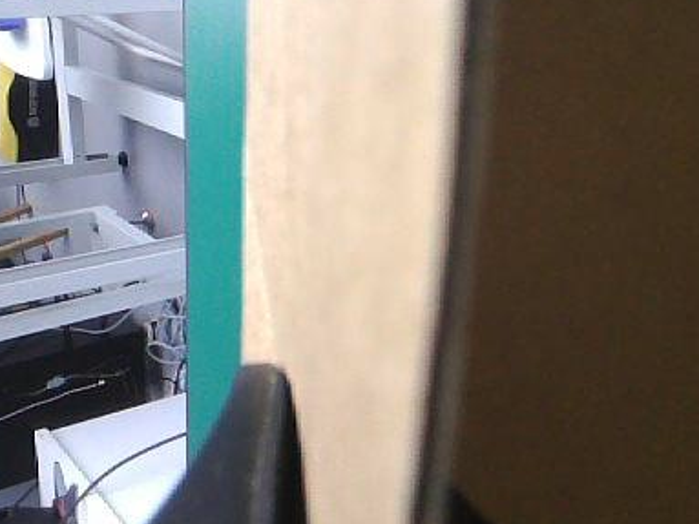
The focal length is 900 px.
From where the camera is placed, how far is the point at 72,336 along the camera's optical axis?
243.7cm

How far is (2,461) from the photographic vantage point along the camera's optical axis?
2415 mm

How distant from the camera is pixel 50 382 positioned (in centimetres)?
242.1

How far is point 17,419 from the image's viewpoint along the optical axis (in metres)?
2.394

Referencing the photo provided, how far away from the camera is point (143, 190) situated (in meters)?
2.451

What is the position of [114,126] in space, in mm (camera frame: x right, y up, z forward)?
(-668, 383, 2509)

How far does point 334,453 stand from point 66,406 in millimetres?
2512

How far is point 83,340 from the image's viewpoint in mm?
2446

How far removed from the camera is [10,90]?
8.516 feet

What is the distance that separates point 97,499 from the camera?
149.5cm

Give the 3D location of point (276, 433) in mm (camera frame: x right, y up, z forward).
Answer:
(-8, -18, 98)

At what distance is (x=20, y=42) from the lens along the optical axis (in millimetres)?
2369

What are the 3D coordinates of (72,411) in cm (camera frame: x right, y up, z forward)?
(-75.8, -40.8, 247.4)
